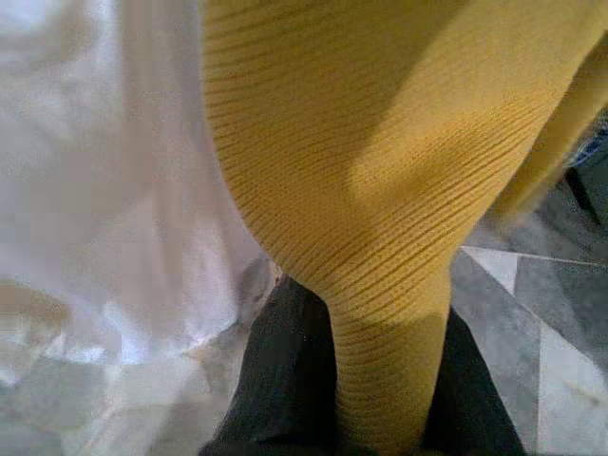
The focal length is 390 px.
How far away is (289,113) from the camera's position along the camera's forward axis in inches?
2.39

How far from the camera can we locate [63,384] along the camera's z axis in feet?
2.18

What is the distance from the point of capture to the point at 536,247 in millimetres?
899

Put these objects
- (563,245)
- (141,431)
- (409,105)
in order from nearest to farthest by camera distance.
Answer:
(409,105) → (141,431) → (563,245)

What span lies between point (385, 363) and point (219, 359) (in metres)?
0.72

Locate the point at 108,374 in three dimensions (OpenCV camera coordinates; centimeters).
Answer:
(-34.6, 26.9, 68.3)

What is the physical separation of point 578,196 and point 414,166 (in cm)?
101.8

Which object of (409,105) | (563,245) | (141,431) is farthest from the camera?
(563,245)

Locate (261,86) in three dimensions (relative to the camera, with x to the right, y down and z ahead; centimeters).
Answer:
(-0.6, -2.1, 6.0)

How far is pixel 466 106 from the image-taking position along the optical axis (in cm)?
6.4

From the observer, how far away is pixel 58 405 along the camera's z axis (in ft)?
2.13

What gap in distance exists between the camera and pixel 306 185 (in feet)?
0.20

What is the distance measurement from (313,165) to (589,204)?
102.1 cm

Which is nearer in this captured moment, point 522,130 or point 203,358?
point 522,130

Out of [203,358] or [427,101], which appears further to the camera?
[203,358]

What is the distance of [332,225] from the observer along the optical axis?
61mm

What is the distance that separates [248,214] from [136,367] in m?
0.74

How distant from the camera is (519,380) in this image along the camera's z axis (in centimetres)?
79.8

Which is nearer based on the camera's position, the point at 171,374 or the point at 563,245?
the point at 171,374

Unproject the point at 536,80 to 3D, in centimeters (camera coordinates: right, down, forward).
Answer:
(4.1, -2.5, 6.8)

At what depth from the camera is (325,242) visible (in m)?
0.06

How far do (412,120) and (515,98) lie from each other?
2.1 cm

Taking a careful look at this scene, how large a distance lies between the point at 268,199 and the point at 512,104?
0.05 m
